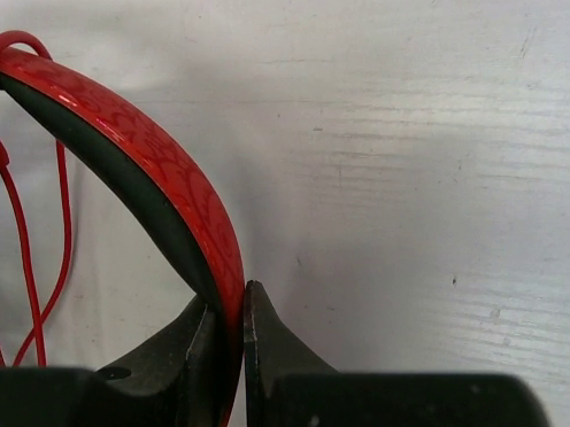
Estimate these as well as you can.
pixel [63, 359] range from camera:
206 millimeters.
measured depth of pixel [35, 218]:
203 millimeters.
pixel [123, 247]-pixel [315, 91] closer to camera:
Pixel [315, 91].
